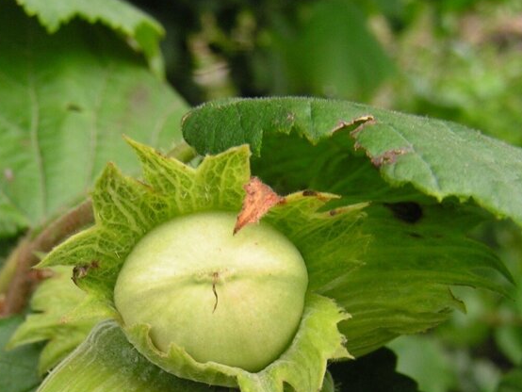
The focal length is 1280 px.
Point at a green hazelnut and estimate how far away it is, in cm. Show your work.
Location: (214, 289)
Opposite edges: (120, 272), (303, 305)
Apparent size = √((303 − 120)² + (305 − 272)²) = 186 px
Actual size ≈ 1.7 cm
Distance = focal length × actual size ÷ apparent size = 1280 × 1.7 ÷ 186 = 11.7 cm
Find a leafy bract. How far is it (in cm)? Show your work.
Location: (222, 195)
Opposite edges: (94, 192), (347, 351)
Apparent size = √((347 − 94)² + (351 − 192)²) = 299 px
Actual size ≈ 2.7 cm
Distance = focal length × actual size ÷ apparent size = 1280 × 2.7 ÷ 299 = 11.6 cm
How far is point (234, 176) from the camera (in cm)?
11.6
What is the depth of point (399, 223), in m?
0.125
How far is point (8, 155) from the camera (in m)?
0.174
